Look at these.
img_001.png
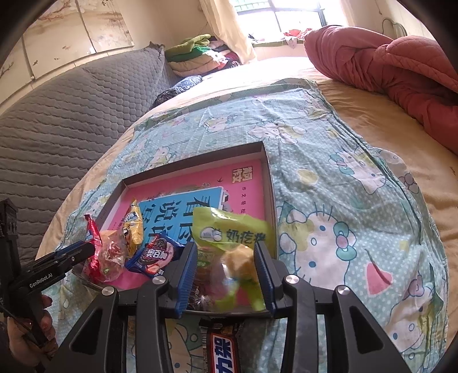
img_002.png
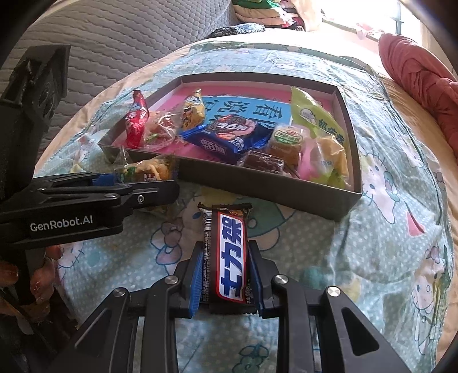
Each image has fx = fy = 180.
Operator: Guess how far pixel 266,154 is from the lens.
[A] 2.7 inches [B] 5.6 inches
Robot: [B]
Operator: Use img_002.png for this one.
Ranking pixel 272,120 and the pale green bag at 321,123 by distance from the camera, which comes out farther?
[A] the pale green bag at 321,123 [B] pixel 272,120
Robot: [B]
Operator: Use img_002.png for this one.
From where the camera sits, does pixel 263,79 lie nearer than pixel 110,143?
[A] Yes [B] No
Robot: [B]
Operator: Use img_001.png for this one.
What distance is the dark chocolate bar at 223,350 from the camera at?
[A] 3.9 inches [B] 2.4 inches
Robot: [A]
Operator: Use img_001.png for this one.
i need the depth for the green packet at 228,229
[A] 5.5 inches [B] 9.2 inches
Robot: [A]
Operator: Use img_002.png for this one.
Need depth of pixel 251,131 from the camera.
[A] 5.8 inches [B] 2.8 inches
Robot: [A]
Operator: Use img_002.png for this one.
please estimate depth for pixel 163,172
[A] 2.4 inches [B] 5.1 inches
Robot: [B]
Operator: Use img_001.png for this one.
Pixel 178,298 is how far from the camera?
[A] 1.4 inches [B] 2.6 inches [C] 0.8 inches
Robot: [B]
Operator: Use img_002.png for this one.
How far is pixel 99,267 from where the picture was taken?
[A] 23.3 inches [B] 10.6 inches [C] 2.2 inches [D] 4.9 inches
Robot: [D]
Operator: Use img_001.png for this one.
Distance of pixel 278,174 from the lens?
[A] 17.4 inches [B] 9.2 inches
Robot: [B]
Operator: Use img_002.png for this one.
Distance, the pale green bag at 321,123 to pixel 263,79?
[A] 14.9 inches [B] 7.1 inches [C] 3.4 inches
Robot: [B]
